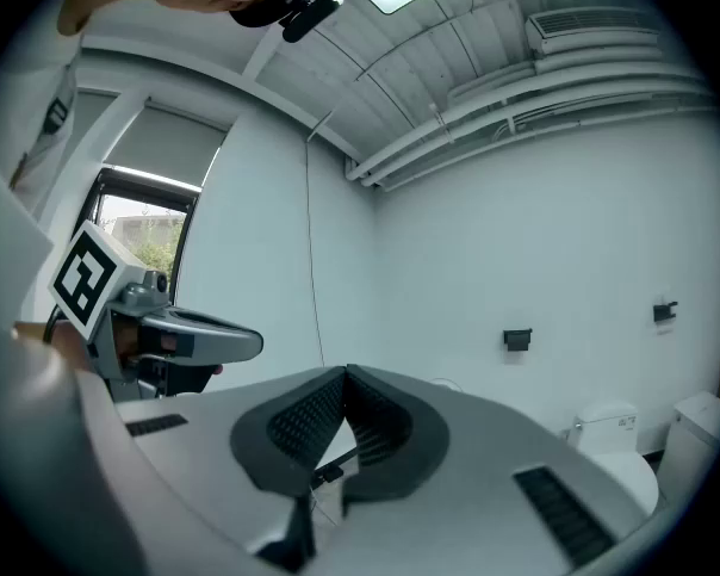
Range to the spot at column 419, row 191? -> 1.56 m.
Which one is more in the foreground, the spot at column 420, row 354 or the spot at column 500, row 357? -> The spot at column 500, row 357.
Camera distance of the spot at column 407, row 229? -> 1.62 m.
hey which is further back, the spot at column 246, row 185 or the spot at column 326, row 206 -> The spot at column 326, row 206.
